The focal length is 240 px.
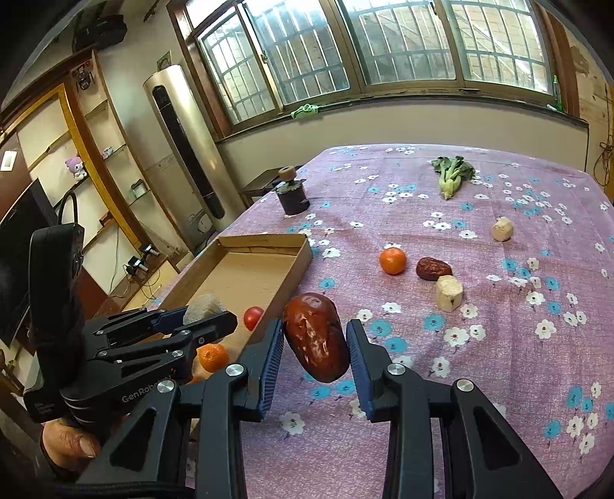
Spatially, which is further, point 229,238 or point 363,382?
point 229,238

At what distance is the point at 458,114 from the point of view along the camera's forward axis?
85.5 centimetres

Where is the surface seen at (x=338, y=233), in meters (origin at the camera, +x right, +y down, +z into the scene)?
(0.041, -0.050, 0.380)

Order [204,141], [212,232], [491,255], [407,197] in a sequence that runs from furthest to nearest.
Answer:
1. [212,232]
2. [204,141]
3. [407,197]
4. [491,255]

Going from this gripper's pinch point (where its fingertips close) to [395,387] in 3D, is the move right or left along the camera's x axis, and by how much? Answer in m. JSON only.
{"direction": "right", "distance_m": 0.028}

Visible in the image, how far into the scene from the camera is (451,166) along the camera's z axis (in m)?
0.40

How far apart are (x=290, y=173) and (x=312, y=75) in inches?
57.23

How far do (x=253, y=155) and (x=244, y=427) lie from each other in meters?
2.01

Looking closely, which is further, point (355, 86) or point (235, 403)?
point (355, 86)

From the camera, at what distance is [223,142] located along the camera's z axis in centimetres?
187.1

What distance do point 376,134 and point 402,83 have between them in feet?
1.24

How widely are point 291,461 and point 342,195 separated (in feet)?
1.50

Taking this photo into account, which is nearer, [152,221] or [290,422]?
[290,422]

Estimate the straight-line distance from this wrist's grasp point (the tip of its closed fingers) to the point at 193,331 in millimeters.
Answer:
88

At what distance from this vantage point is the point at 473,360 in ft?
0.56

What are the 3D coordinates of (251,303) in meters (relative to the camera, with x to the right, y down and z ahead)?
(-0.085, 0.055, 0.319)

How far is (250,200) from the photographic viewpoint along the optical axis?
5.545 feet

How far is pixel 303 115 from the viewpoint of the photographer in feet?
4.26

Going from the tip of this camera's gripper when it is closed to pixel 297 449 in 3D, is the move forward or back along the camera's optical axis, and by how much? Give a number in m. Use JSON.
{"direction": "forward", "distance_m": 0.034}

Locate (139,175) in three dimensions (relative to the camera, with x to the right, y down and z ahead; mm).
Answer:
(-1476, -755, 1499)

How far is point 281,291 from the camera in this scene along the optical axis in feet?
0.93

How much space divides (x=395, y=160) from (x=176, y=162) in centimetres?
204.2

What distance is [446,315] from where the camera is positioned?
22.0 centimetres

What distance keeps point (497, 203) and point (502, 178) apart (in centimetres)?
12.6

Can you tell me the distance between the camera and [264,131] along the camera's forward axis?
1.58m

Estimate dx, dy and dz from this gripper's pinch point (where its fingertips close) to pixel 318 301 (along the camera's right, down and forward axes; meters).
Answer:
(0.002, -0.018, -0.010)

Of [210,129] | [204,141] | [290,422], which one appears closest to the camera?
[290,422]
